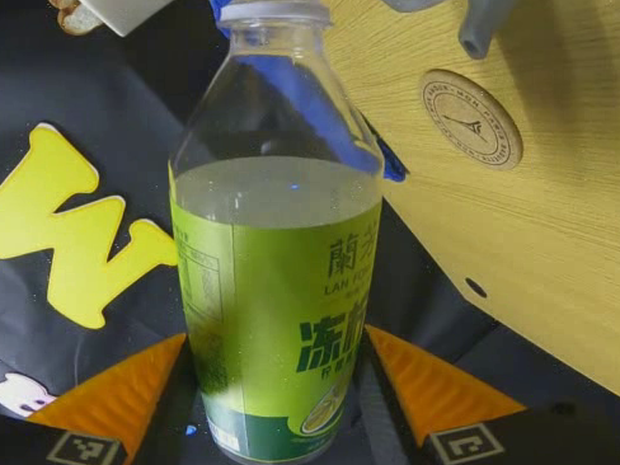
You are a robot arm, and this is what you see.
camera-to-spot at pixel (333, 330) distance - 4 inches
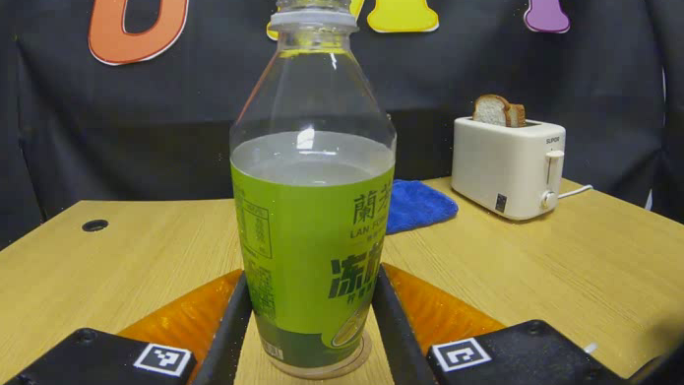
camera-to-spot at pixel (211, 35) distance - 19 inches
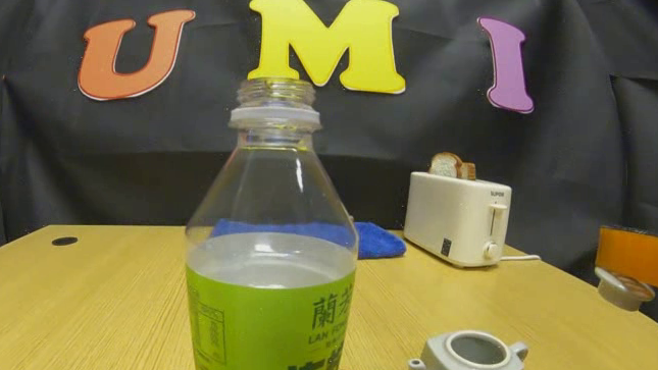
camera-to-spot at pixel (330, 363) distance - 4 inches
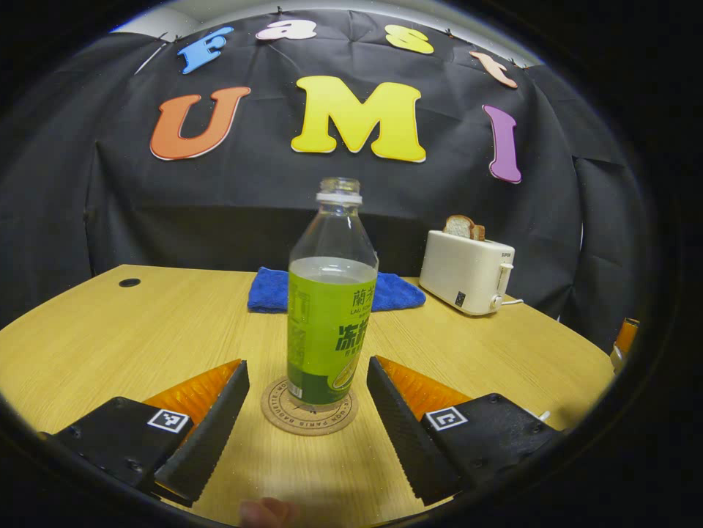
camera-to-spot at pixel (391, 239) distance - 23 inches
